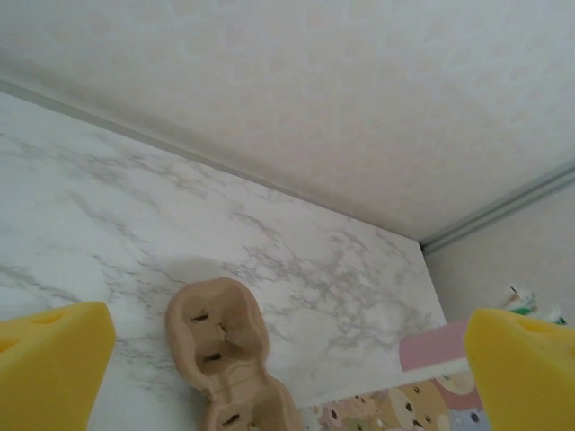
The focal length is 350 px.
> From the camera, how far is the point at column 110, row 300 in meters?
0.361
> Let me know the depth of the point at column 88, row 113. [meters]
0.462
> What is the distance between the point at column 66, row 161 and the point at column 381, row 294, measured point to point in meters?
0.550
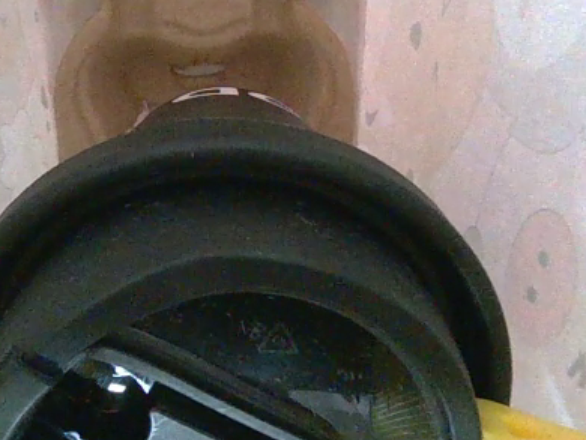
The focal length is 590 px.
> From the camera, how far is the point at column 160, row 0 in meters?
0.214
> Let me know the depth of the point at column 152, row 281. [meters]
0.065
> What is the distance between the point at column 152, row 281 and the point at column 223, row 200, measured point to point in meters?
0.016
